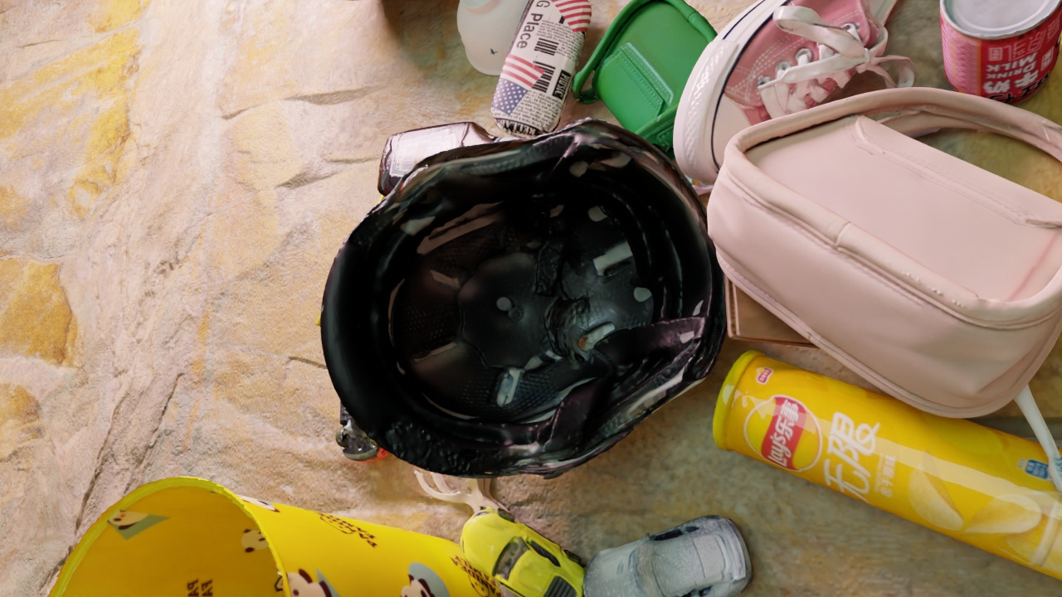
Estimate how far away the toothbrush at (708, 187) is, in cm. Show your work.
Edge pixels: (688, 181), (938, 131)
Real size across the view ≈ 19.2 cm
Apparent size = sqrt((938 - 688)^2 + (181 - 131)^2) = 255 px
Focal length ≈ 760 px
Depth = focal length * real size / apparent size = 760 * 19.2 / 255 = 57.2 cm
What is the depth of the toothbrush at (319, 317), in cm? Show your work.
Edge pixels: (380, 194), (315, 323)
Real size across the view ≈ 14.9 cm
Apparent size = sqrt((380 - 315)^2 + (323 - 194)^2) = 144 px
Depth = focal length * real size / apparent size = 760 * 14.9 / 144 = 78.6 cm
